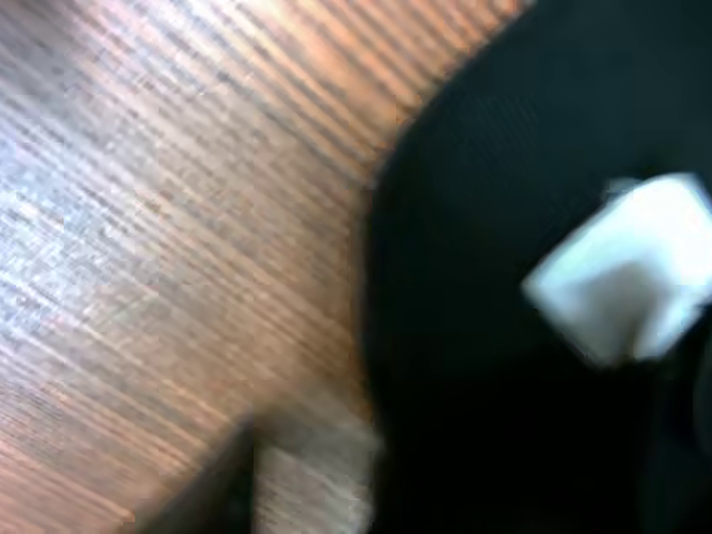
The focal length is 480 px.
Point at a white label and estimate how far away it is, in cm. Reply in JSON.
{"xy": [638, 267], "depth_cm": 8.6}
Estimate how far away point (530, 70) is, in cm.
7.8
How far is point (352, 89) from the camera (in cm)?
8.2
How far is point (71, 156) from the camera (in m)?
0.085
